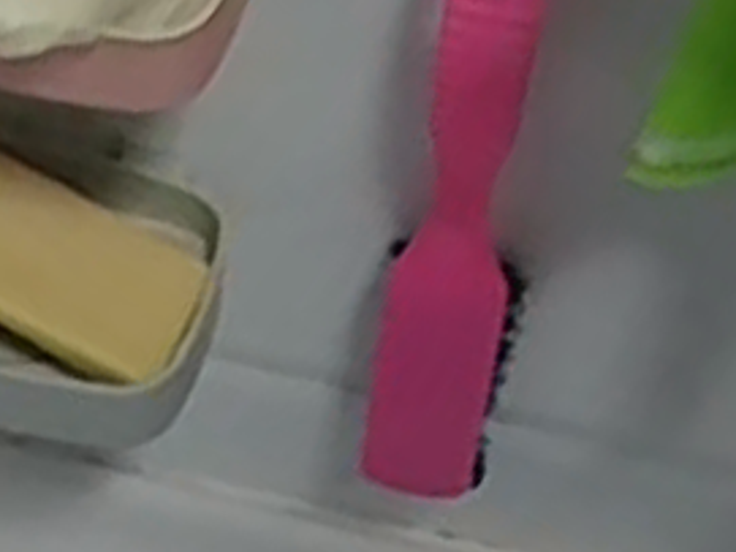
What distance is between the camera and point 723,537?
678mm

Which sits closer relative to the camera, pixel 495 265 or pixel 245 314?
pixel 495 265

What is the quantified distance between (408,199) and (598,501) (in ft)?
0.514

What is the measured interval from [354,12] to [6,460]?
253mm

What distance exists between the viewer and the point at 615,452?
0.660 m

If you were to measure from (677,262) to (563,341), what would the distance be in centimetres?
5.3

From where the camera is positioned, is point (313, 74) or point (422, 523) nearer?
point (313, 74)

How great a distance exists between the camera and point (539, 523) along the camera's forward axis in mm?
689

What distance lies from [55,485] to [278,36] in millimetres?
228

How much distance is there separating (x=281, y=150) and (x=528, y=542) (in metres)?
0.194

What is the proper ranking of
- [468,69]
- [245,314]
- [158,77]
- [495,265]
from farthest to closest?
[245,314] → [495,265] → [468,69] → [158,77]

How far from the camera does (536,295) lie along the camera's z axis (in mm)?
614

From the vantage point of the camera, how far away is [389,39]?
1.782 ft

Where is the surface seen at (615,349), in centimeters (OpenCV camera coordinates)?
(8.2, 2.4, 62.6)

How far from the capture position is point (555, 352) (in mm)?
630

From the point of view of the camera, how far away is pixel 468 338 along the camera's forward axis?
0.593 meters

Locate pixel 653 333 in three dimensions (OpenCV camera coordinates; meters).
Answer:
(0.093, 0.019, 0.616)

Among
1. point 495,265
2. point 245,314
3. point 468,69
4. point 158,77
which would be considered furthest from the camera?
point 245,314

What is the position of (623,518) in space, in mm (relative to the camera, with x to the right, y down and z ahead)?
(92, 87, 682)

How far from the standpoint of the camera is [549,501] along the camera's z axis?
681 millimetres

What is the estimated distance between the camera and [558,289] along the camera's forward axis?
0.609m

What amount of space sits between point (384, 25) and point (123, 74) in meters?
0.103
